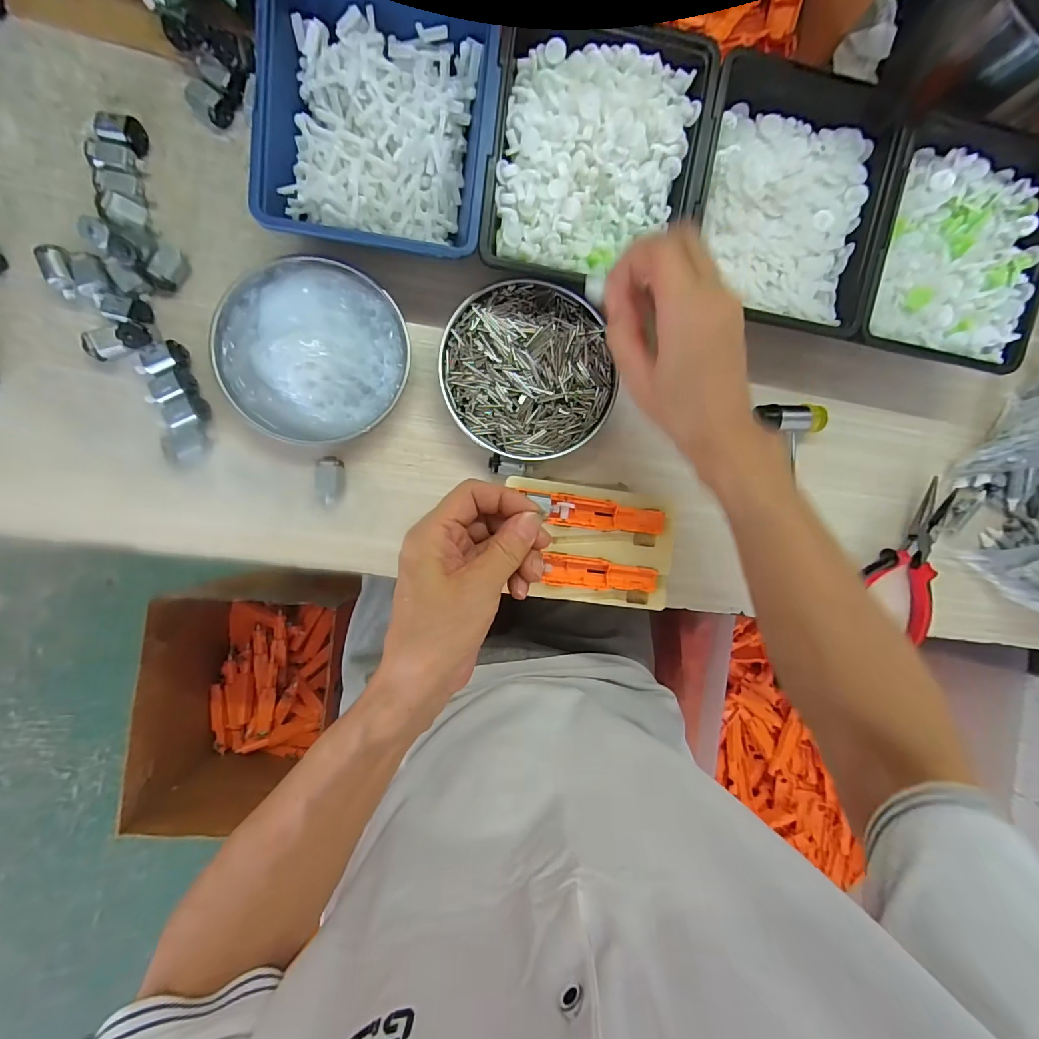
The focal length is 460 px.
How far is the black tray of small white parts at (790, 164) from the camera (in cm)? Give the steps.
Opposite edges: (819, 71), (763, 320)
Real span ~ 18.8 cm
Apparent span = sqrt((819 - 763)**2 + (320 - 71)**2) = 255 px
Depth = focal length * real span / apparent span = 460 * 18.8 / 255 = 33.9 cm
